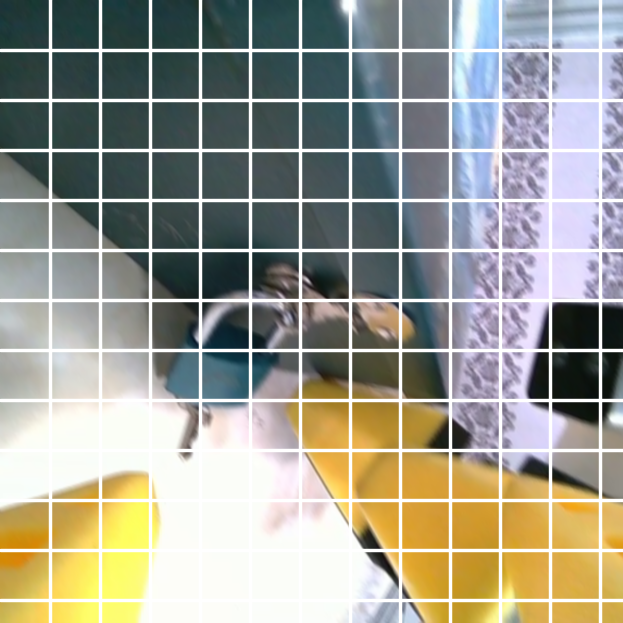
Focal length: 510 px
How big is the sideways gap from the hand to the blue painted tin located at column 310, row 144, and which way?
Left: 0.3 cm

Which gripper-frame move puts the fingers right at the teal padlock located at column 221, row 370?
Left: 2.6 cm, up: 0.7 cm and forward: 3.4 cm

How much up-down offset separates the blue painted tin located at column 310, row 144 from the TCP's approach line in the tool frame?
Up: 6.3 cm

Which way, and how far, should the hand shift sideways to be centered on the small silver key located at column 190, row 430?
Left: 4.2 cm

